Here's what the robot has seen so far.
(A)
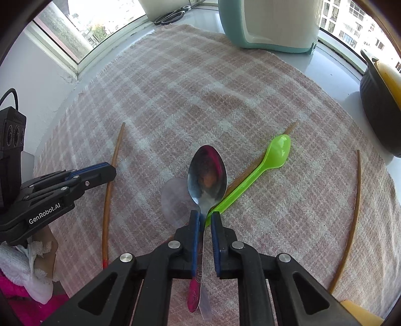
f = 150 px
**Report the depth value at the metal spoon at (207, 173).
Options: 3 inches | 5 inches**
5 inches

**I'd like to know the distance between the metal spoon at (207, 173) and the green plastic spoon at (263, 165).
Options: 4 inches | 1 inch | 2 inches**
2 inches

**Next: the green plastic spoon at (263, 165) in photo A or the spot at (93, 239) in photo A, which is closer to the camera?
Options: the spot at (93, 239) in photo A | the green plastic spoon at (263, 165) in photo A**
the green plastic spoon at (263, 165) in photo A

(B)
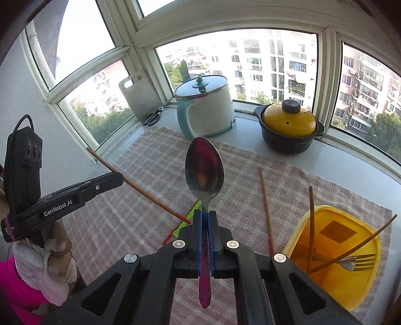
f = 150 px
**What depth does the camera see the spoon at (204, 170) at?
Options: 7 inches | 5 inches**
5 inches

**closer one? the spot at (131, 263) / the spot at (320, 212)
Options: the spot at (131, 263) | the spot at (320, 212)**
the spot at (131, 263)

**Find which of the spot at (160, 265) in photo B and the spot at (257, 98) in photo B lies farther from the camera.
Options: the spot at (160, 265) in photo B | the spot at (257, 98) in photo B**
the spot at (257, 98) in photo B

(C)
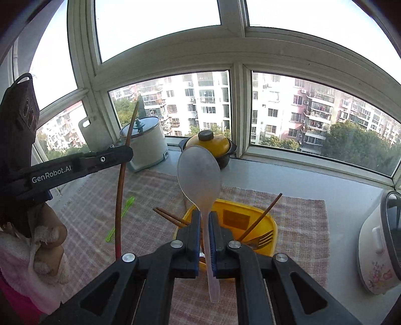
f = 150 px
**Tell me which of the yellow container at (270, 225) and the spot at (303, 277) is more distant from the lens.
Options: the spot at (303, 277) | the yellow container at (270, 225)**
the yellow container at (270, 225)

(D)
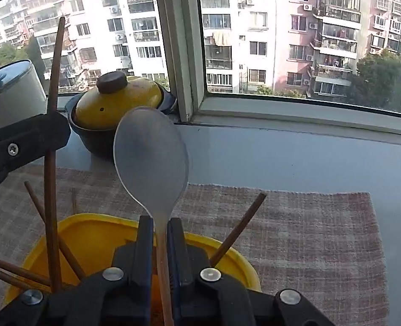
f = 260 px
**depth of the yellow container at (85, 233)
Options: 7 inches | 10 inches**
7 inches

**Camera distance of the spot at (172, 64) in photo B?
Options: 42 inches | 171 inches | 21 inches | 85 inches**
21 inches

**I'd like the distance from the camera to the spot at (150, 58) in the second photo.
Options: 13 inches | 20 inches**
20 inches

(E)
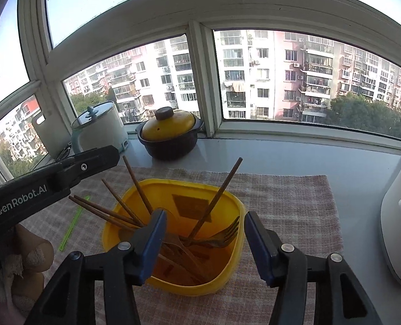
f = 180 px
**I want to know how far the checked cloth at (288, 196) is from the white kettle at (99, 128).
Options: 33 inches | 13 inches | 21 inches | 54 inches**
21 inches

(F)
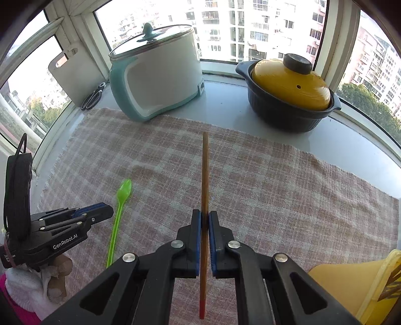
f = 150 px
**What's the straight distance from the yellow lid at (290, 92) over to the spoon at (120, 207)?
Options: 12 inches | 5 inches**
12 inches

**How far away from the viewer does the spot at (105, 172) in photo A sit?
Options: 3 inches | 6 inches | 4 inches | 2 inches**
6 inches

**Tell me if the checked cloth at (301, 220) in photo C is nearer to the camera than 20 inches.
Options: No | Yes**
Yes

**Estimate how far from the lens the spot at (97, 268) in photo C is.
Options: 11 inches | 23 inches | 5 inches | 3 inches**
11 inches

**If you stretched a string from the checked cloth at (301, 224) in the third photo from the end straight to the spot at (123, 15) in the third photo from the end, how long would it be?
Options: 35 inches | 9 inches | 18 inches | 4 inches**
18 inches

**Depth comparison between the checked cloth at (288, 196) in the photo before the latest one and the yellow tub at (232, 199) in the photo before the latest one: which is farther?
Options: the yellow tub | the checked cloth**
the checked cloth

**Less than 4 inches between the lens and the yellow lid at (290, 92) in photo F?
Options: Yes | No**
No

